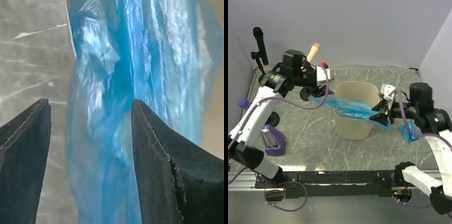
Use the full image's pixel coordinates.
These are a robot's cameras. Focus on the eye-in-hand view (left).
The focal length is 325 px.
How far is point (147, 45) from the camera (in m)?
0.21
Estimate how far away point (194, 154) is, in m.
0.09
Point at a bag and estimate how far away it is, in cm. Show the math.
Pixel: (141, 36)
Endpoints: (74, 69), (217, 69)
Span in pixels = 217 - 74 = 143 px
Real span ≈ 9.9 cm
Distance = focal length × real span / span in pixels = 325 × 9.9 / 143 = 22.5 cm
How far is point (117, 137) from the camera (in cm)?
19.6
